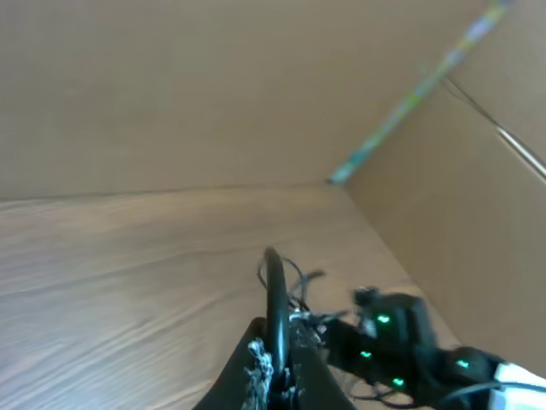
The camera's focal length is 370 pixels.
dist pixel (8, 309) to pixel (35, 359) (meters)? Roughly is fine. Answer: 0.08 m
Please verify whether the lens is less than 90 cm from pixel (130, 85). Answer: yes
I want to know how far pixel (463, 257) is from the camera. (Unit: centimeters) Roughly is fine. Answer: 97 cm
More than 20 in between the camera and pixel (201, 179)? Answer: yes
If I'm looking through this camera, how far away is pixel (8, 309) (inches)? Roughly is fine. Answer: 19 in
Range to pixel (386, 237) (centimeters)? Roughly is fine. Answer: 112 cm
